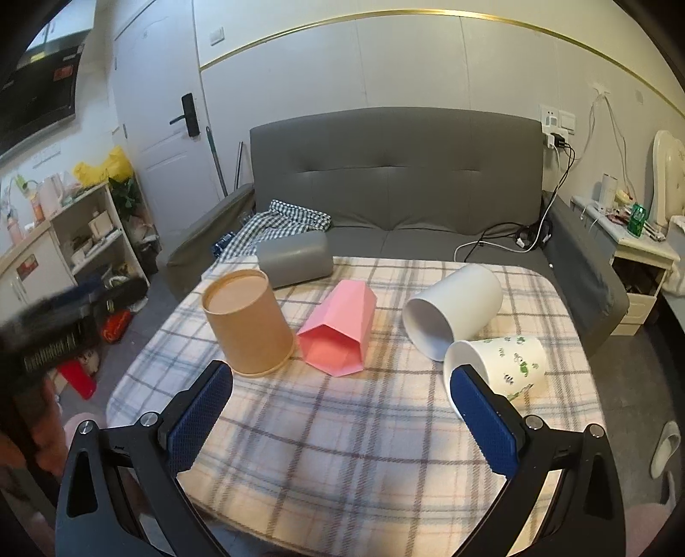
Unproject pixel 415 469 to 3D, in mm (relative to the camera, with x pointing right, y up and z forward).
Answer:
(59, -145, 168)

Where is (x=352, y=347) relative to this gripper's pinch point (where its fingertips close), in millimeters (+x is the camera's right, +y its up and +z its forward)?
(10, -28, 149)

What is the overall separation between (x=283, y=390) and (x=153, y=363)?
20.4 centimetres

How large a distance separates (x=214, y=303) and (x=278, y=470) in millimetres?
169

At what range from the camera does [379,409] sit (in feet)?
0.72

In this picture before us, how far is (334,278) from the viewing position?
1.283 feet

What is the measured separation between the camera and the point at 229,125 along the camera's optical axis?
100.9 cm

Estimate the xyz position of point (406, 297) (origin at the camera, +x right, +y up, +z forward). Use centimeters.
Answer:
(8.3, -1.3, 33.7)

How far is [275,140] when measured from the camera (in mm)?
926

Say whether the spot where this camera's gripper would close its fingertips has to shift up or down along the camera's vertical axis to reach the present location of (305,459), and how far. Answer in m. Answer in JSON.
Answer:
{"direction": "down", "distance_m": 0.108}

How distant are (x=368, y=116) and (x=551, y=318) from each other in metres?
0.84

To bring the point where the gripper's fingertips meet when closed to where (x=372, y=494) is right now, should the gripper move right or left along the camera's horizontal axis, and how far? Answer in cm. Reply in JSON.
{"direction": "right", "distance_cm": 2.2}

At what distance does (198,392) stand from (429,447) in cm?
18.8

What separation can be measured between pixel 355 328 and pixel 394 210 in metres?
0.77

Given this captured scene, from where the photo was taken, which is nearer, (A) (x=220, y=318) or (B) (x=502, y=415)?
(B) (x=502, y=415)

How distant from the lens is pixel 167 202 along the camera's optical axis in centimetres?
143.2

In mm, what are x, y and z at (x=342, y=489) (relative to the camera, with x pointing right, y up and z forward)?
(0, -157, 163)

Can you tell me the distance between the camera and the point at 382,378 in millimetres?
247

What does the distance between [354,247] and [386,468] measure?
74.7 cm

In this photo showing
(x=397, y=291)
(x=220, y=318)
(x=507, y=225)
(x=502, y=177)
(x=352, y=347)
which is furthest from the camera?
(x=507, y=225)

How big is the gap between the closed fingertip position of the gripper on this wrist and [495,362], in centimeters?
12.1

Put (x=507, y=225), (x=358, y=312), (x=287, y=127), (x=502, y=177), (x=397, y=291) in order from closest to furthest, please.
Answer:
(x=358, y=312) → (x=397, y=291) → (x=502, y=177) → (x=507, y=225) → (x=287, y=127)

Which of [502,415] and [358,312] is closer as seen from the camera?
[502,415]

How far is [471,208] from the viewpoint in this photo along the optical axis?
0.81m

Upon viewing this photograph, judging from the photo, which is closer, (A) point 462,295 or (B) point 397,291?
(A) point 462,295

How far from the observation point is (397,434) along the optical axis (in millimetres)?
197

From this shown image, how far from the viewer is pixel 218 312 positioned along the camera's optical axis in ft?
0.75
